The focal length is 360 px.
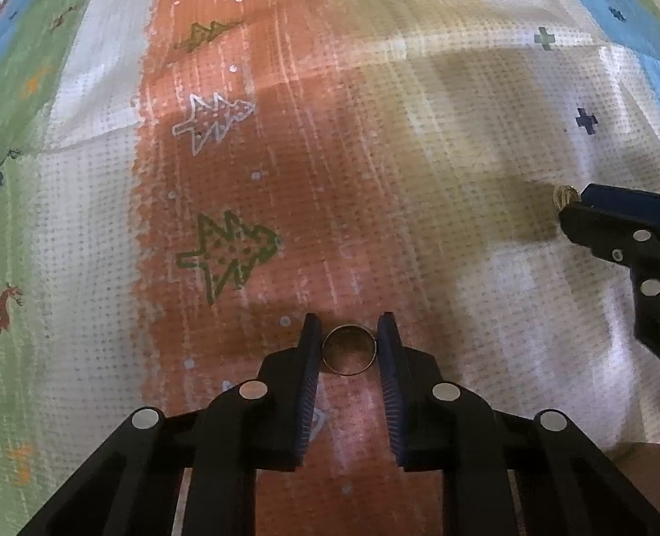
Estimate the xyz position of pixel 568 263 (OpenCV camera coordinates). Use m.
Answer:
(0.102, 0.000, 0.128)

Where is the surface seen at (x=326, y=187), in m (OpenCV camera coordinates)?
(-0.001, -0.032, 0.140)

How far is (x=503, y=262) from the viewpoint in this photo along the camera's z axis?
0.129 m

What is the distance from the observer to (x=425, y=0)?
6.25 inches

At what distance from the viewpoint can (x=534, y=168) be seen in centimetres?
13.7

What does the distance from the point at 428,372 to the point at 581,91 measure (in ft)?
0.583

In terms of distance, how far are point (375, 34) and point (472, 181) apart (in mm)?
94

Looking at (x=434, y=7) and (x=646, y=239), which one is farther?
(x=434, y=7)

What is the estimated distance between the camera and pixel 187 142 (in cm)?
14.5

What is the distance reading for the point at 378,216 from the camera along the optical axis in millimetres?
136

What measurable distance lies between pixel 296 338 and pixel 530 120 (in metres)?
0.146

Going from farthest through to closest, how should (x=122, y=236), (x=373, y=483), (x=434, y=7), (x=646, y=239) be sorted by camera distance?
(x=434, y=7) > (x=122, y=236) > (x=373, y=483) > (x=646, y=239)

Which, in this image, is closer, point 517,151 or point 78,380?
point 78,380

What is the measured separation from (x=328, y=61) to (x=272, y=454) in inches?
6.46

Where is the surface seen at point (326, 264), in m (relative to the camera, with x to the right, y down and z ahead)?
(-0.001, -0.001, 0.132)

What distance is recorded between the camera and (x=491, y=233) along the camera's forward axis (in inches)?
5.20

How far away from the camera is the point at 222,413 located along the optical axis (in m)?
0.071

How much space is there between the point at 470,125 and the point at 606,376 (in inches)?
5.18

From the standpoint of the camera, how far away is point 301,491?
110mm

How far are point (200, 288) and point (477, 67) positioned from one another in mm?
167

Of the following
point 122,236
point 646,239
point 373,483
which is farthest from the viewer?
point 122,236

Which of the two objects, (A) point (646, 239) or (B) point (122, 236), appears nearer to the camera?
(A) point (646, 239)

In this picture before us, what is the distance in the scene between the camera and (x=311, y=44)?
154 millimetres
